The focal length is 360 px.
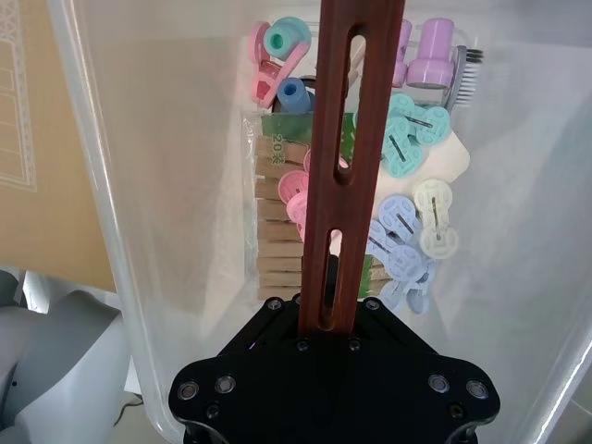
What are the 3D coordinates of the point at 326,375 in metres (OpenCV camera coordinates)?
(0.010, 0.048, 0.113)

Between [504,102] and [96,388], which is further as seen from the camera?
[96,388]

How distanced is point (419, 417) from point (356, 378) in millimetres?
20

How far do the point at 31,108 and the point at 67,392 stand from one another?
1.224 ft

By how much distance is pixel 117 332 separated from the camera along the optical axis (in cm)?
54.9

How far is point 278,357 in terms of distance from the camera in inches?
4.73

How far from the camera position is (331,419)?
3.96 inches

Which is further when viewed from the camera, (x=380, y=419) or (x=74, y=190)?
(x=74, y=190)

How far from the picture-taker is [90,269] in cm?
49.3

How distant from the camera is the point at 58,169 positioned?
16.91 inches

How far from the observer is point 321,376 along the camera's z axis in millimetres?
113

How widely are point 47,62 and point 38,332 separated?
354 mm

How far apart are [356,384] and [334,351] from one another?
0.046 feet

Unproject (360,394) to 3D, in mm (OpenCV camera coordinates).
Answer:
(20, 51, 107)

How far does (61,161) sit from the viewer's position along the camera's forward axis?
0.424 m

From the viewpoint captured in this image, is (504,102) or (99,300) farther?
(99,300)

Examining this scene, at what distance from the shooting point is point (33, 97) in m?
0.393
